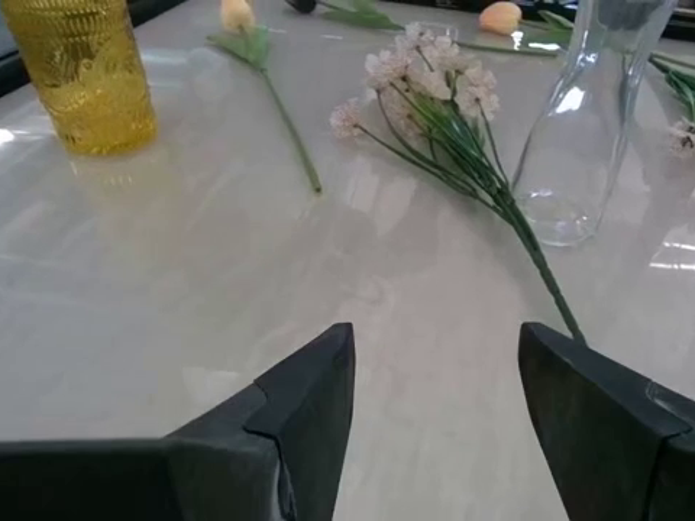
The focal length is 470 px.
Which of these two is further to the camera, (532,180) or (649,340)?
(532,180)

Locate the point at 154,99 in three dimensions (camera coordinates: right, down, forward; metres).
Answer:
(-0.159, -0.134, 0.406)

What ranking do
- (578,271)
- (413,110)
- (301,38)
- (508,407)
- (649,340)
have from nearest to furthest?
1. (508,407)
2. (649,340)
3. (578,271)
4. (413,110)
5. (301,38)

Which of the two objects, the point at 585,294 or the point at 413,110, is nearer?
the point at 585,294

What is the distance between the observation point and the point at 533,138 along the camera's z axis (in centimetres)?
25.8

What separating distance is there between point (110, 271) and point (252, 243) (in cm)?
7.4

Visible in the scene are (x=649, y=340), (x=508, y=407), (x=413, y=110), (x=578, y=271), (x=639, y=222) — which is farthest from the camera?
(x=413, y=110)

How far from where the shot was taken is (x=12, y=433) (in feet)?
0.630

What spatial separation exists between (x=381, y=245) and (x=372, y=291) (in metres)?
0.038

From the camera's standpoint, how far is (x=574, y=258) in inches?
10.68

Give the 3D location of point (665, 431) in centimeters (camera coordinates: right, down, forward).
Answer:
(4.1, 2.2, 5.5)

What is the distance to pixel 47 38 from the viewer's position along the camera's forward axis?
288mm

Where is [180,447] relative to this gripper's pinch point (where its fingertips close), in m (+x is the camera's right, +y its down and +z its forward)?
(-0.035, -0.005, -0.069)

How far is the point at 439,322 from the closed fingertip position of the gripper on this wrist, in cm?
13.0

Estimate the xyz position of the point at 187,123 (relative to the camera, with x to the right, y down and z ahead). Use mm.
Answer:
(-123, -106, 377)

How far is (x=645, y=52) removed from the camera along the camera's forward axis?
0.209 m

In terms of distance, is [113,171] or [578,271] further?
[113,171]

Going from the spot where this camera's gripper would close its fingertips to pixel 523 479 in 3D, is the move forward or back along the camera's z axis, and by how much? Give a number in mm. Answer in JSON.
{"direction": "forward", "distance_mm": 68}

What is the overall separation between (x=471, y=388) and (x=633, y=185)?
23.1 cm

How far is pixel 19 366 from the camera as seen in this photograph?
0.703ft

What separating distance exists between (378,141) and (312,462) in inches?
11.92

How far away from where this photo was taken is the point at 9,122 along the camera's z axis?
1.207ft

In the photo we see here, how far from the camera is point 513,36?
0.566m

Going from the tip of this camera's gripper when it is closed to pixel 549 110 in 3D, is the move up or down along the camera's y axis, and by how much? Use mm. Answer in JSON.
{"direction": "up", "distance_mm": 102}

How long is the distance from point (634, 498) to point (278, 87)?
42.7 cm

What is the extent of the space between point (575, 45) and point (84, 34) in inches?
10.81

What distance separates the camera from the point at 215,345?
0.734 feet
